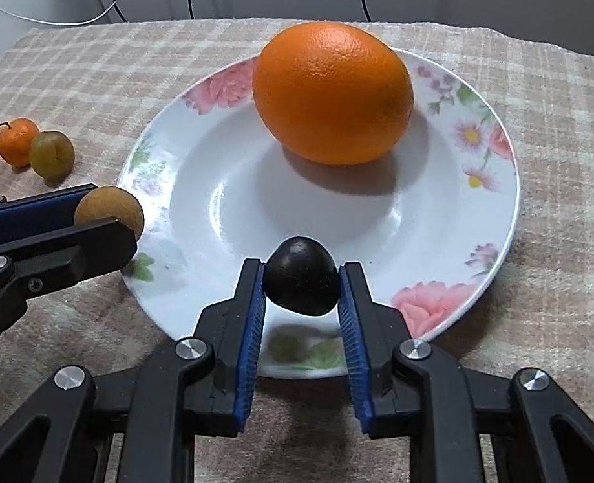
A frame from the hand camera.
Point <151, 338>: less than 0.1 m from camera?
Nope.
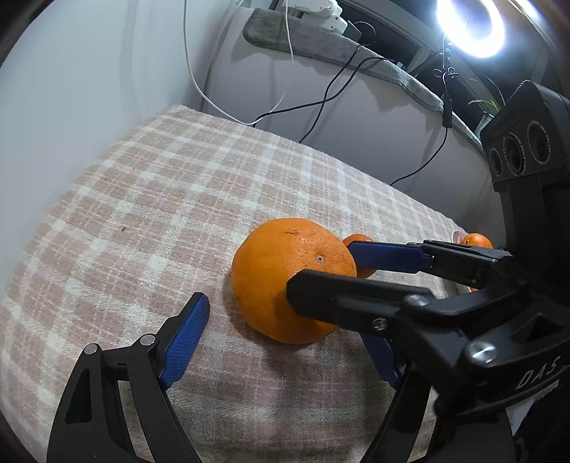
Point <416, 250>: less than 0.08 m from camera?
Nope.
